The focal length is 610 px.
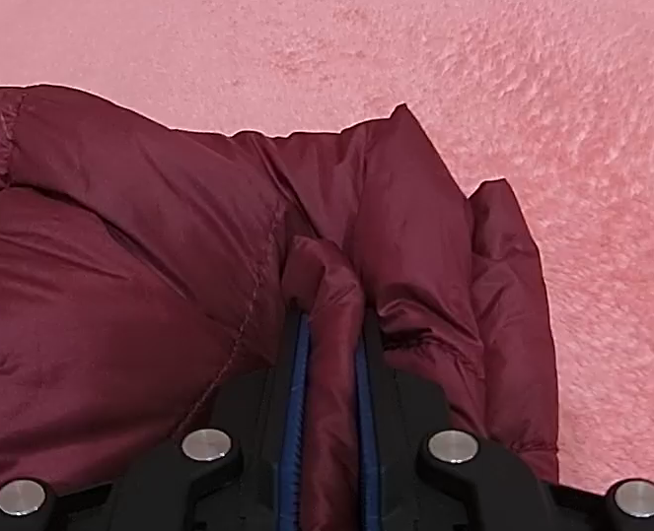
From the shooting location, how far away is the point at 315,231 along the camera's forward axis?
13.1cm

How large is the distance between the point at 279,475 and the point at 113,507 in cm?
2.2

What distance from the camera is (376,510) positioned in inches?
2.89

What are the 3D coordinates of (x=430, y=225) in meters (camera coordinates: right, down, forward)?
(0.021, -0.008, 0.124)

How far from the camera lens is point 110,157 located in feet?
0.39

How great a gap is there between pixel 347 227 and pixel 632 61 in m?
0.13

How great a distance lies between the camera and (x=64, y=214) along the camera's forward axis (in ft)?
0.37

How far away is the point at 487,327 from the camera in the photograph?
0.12 m

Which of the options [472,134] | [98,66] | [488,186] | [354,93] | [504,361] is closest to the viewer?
[504,361]

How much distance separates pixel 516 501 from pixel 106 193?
0.306 ft

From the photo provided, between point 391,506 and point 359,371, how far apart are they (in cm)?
3.1

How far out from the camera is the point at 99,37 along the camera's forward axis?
0.831ft

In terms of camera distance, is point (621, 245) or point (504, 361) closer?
point (504, 361)

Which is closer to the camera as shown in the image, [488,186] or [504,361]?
[504,361]

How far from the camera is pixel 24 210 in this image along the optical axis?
0.369 feet

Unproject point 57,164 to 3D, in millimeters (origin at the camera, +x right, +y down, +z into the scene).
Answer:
(-57, -20, 117)

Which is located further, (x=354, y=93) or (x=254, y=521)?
(x=354, y=93)

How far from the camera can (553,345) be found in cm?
12.1

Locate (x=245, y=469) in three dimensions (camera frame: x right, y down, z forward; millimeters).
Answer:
(-11, 28, 79)

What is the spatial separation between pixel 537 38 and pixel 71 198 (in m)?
0.16

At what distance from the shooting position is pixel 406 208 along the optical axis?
12.6 centimetres

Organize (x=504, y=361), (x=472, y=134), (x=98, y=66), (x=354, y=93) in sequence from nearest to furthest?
(x=504, y=361), (x=472, y=134), (x=354, y=93), (x=98, y=66)

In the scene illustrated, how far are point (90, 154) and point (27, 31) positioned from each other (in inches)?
8.48
